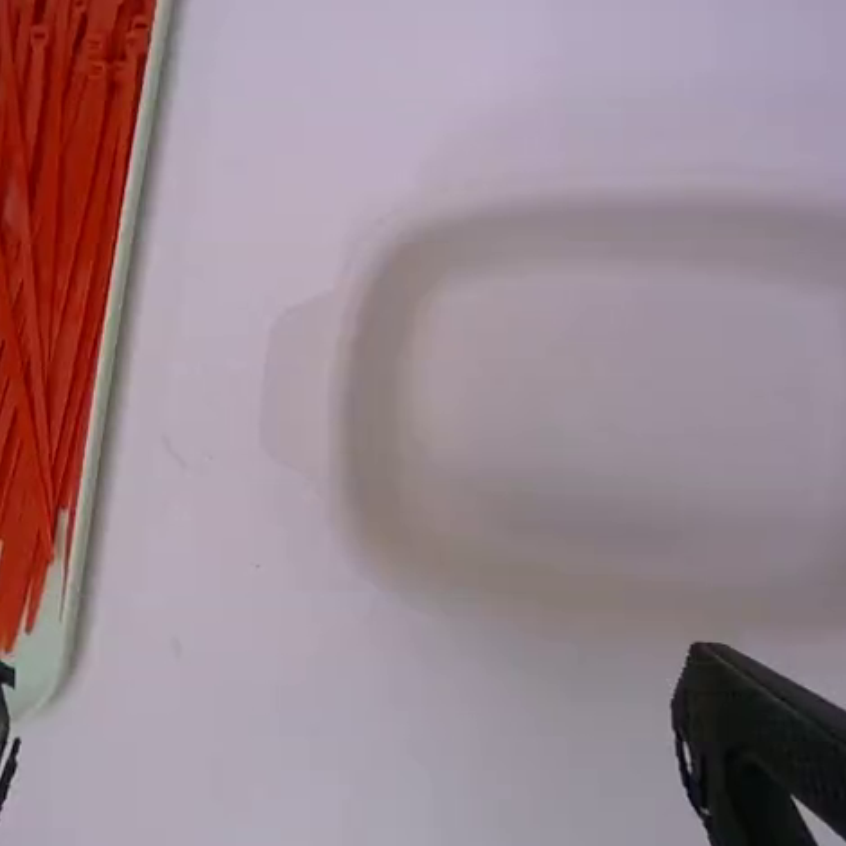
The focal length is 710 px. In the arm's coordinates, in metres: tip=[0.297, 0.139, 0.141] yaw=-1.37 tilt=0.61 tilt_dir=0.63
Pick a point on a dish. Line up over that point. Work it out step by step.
Dish: at (625, 407)
Spot straight below the gripper: (479, 569)
Error right in the picture ≈ 0.054 m
Error up in the picture ≈ 0.057 m
Picture right, in the arm's axes = (cos(yaw), sin(yaw)) = (cos(-1.37), sin(-1.37)) = (0.199, -0.980)
Picture up, in the arm's axes = (-sin(yaw), cos(yaw)) = (0.980, 0.199)
Move = error right * picture right + error up * picture up = 0.054 * (0.199, -0.980) + 0.057 * (0.980, 0.199) = (0.067, -0.042) m
Goal = tip + move = (0.297, 0.139) + (0.067, -0.042) = (0.364, 0.097) m
Distance to move = sqrt(0.067^2 + (-0.042)^2) = 0.079 m
Lined up before moving (within 0.02 m)? 0.079 >= 0.02, so no
